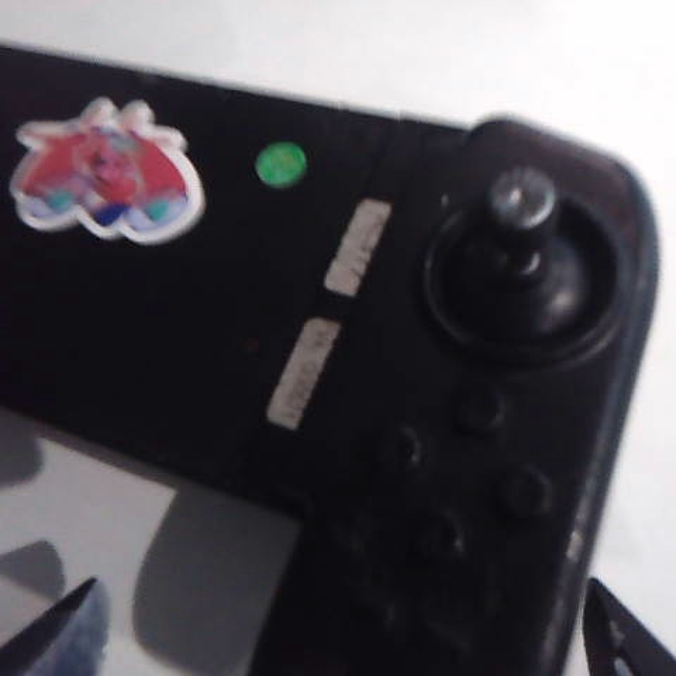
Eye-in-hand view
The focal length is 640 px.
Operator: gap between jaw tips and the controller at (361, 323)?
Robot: 1.6 in.
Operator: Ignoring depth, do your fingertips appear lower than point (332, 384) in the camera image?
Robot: Yes.
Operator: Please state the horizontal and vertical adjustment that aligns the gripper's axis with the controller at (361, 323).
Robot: 0.1 in to the right; 1.1 in up.
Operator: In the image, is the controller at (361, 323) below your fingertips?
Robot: No.
